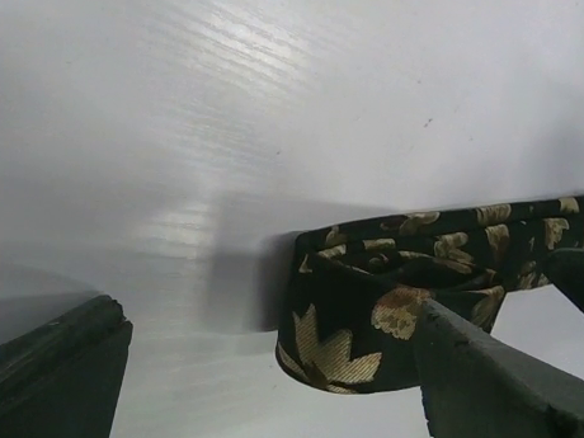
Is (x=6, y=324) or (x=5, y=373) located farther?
(x=6, y=324)

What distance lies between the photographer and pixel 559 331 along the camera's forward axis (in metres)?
0.43

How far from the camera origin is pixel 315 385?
17.4cm

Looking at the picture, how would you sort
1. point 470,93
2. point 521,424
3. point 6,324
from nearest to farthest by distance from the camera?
point 521,424, point 6,324, point 470,93

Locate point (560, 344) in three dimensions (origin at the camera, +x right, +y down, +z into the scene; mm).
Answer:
(221, 104, 449)

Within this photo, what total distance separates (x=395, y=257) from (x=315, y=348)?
6.0cm

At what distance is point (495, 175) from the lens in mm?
278

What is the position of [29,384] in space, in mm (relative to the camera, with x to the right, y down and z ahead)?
(-45, 29, 93)

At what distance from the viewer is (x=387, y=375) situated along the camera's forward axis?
0.17 m

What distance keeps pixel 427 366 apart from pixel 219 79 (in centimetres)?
9.3

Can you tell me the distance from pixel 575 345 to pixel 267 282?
0.40 metres

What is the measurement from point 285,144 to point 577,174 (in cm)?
25.5

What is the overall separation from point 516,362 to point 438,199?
0.16m

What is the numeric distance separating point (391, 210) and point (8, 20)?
6.07 inches

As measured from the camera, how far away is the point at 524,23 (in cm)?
25.1

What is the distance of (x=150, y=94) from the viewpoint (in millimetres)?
140

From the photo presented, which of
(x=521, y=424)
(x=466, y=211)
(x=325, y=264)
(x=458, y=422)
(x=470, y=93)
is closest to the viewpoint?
(x=521, y=424)

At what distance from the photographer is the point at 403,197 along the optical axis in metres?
0.23

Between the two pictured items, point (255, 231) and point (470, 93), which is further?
point (470, 93)

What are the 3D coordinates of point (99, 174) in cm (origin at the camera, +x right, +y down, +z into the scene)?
(-4.8, -1.1, 13.7)

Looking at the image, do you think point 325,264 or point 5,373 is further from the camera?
point 325,264

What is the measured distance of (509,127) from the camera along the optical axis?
27.2 centimetres

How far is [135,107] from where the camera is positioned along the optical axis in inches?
5.44
